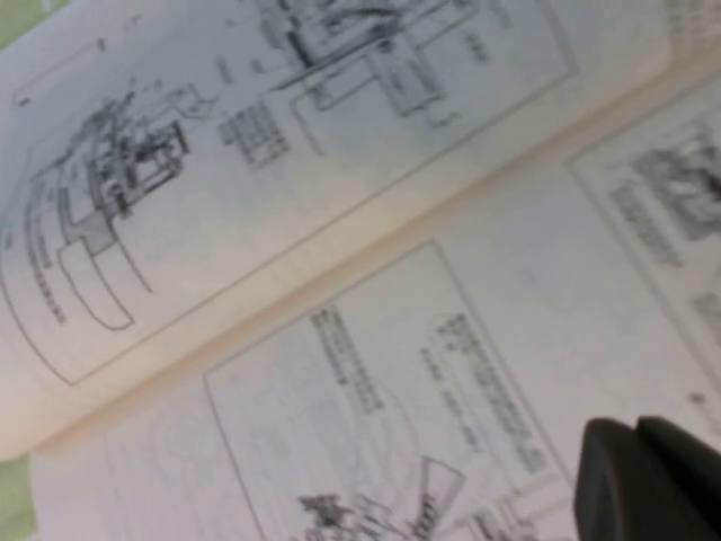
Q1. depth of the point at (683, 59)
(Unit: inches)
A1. About 7.0 in from the camera.

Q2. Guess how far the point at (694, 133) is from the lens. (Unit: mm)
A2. That's 176 mm.

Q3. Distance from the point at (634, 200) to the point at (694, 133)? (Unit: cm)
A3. The distance is about 2.3 cm.

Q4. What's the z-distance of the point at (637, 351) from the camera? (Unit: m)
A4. I'd estimate 0.168 m.

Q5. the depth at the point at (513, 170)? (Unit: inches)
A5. The point at (513, 170) sits about 7.4 in away.

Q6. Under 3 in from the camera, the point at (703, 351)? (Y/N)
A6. N.

